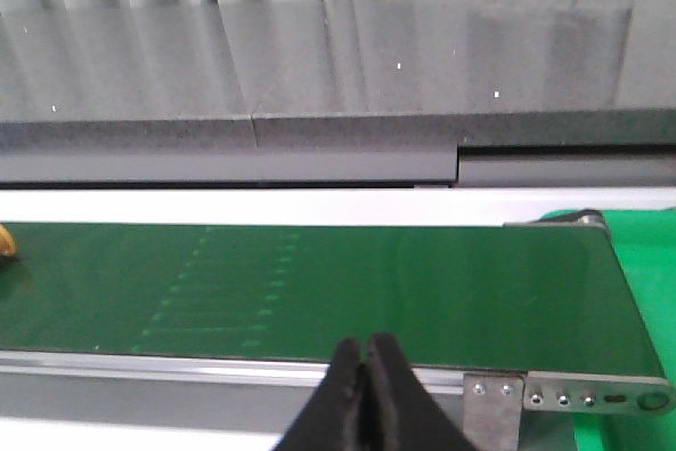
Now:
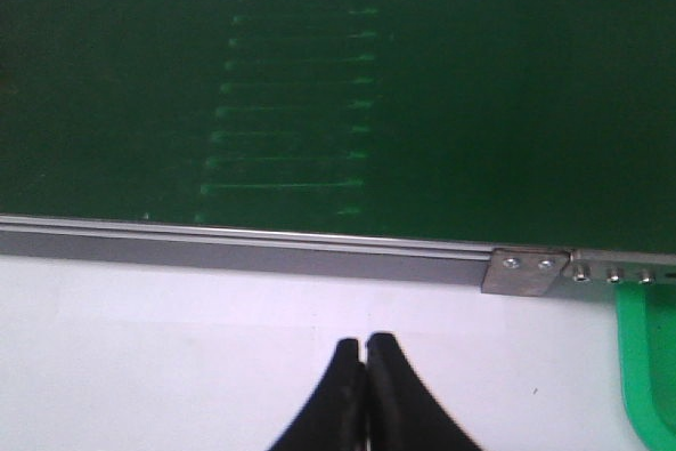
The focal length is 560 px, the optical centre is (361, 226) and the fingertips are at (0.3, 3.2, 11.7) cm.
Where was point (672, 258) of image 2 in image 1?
[602, 376]
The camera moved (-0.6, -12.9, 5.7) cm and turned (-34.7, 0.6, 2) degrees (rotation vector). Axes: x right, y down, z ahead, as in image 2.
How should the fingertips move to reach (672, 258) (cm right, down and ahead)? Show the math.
In image 1: (602, 376)
Lens distortion: small
With the camera's turn undone = (602, 376) rotated by (34.7, -0.6, -2) degrees = (601, 17)
Shift in y = 17 - 258 = -241 px
Pixels from centre = 17 - 226 = -209 px
Depth = (focal length * move down - pixels from centre * move ahead) / shift = (560 * (-12.9) - (-209) * 5.7) / (-241) = (-7224 - (-1191.3)) / (-241) = -6032.7 / (-241) = 25.0 cm
Right of the camera ~ 13.7 cm
Down from the camera ~ 1.4 cm
Offset = (right, down, depth) - fingertips = (13.7, 1.4, 25.0) - (0.3, 3.2, 11.7) = (13.4, -1.8, 13.3) cm
Between the fingers? no
